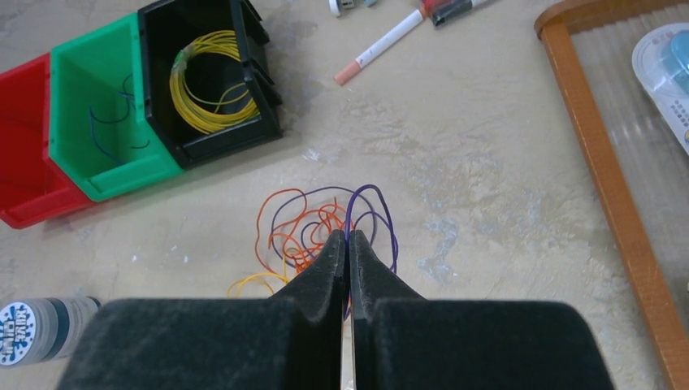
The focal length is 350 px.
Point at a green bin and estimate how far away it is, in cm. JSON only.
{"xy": [108, 152], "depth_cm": 43.2}
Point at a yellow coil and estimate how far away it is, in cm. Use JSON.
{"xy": [209, 122], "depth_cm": 37.9}
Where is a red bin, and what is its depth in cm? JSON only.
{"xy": [32, 205], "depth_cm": 41.0}
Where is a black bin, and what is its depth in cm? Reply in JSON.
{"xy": [175, 20], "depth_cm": 39.9}
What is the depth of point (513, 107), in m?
0.341
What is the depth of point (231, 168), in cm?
40.5
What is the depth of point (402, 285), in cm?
8.9
